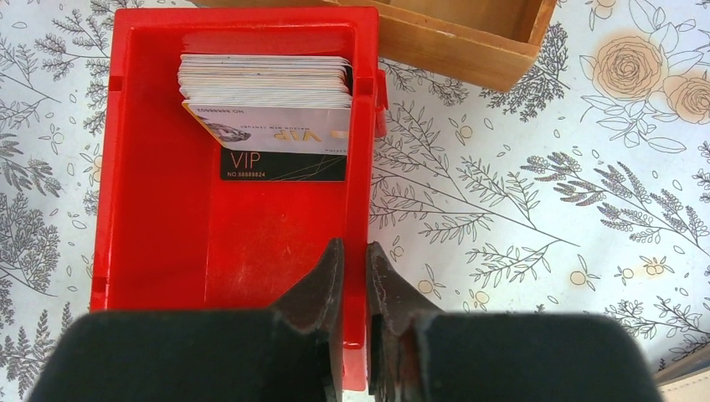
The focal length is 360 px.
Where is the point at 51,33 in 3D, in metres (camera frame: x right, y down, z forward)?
(-0.217, -0.121, 0.253)

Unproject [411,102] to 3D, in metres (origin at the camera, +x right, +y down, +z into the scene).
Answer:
(0.033, -0.064, 0.224)

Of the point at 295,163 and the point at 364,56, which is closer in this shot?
the point at 364,56

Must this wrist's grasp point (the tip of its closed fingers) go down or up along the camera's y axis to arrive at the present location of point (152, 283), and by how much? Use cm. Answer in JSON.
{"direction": "down", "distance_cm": 2.1}

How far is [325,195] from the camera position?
222mm

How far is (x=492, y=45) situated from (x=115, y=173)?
183mm

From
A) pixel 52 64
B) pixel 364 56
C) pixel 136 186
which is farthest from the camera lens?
pixel 52 64

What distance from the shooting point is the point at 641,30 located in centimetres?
21.2

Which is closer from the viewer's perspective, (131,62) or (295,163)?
(131,62)

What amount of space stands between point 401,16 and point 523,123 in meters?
0.098

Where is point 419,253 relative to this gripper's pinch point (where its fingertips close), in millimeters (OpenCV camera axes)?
(38, 11, 71)

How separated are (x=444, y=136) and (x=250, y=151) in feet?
0.394

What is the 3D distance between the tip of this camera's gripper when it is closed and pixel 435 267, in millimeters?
86

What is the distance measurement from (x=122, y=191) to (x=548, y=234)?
225mm

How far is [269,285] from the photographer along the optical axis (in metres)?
0.222

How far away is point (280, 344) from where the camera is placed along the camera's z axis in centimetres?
4.2

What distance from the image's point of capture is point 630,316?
0.206 meters

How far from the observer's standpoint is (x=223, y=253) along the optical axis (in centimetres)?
22.5

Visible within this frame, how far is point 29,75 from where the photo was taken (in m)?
0.254

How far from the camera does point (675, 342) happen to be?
0.203 m

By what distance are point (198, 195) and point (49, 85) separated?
0.493 ft

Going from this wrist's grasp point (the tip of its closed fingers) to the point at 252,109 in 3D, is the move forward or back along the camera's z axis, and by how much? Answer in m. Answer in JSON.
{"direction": "forward", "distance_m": 0.025}

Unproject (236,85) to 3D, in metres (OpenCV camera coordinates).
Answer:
(-0.058, -0.057, 0.172)

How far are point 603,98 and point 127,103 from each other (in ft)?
0.834

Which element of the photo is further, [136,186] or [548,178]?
[548,178]

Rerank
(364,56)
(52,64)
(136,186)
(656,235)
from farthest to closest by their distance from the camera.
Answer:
(52,64) > (656,235) > (136,186) > (364,56)

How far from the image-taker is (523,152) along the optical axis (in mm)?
216
